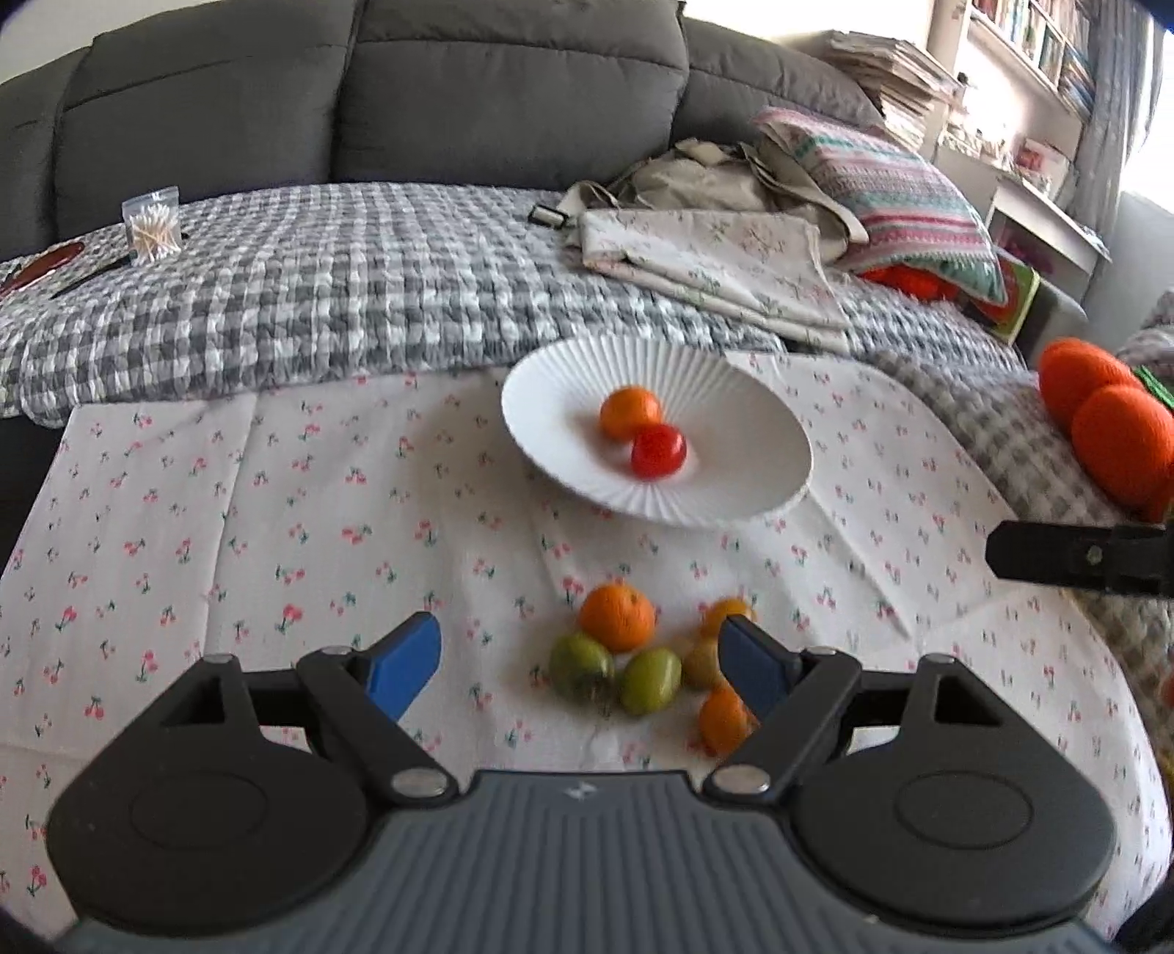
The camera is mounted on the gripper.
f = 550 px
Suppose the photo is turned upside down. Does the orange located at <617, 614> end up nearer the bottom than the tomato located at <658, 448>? no
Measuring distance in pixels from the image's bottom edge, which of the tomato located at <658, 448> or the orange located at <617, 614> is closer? the orange
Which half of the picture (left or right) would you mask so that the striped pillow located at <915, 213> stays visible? left
